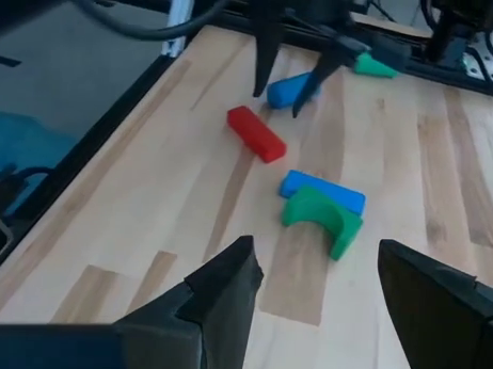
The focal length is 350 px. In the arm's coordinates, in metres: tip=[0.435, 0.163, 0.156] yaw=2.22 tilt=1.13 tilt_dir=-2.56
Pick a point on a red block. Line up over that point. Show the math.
Red block: at (264, 142)
Spot straight below the gripper: below the image
Offset right in the image ≈ -0.018 m
Offset up in the image ≈ 0.217 m
Image right, in the arm's axes = (cos(yaw), sin(yaw)) = (cos(2.22), sin(2.22)) = (-0.605, 0.797)
Image up, in the arm's axes = (-sin(yaw), cos(yaw)) = (-0.797, -0.605)
Move = offset right × image right + offset up × image up = -0.018 × (-0.605, 0.797) + 0.217 × (-0.797, -0.605) = (-0.162, -0.146) m
Goal = tip + move = (0.435, 0.163) + (-0.162, -0.146) = (0.273, 0.017) m
Length of the move = √((-0.162)² + (-0.146)²) = 0.218 m
Already lined up (within 0.02 m)? 0.218 ≥ 0.02, so no
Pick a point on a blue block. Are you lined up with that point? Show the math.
Blue block: at (349, 199)
Spot straight below the gripper: below the image
Offset right in the image ≈ 0.063 m
Offset up in the image ≈ 0.151 m
Image right, in the arm's axes = (cos(yaw), sin(yaw)) = (cos(2.22), sin(2.22)) = (-0.605, 0.797)
Image up, in the arm's axes = (-sin(yaw), cos(yaw)) = (-0.797, -0.605)
Move = offset right × image right + offset up × image up = 0.063 × (-0.605, 0.797) + 0.151 × (-0.797, -0.605) = (-0.158, -0.041) m
Goal = tip + move = (0.435, 0.163) + (-0.158, -0.041) = (0.277, 0.122) m
Length of the move = √((-0.158)² + (-0.041)²) = 0.163 m
Lined up (within 0.02 m)? 0.163 ≥ 0.02, so no
